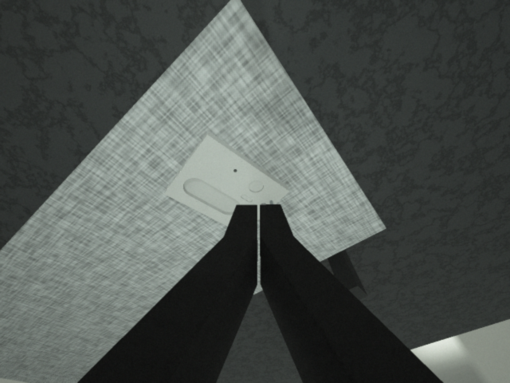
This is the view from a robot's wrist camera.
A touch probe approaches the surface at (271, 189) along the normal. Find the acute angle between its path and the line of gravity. around 0 deg
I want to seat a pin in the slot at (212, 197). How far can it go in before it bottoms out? around 0.4 inches
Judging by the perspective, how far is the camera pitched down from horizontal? around 53 deg
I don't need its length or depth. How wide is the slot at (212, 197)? around 2.0 inches
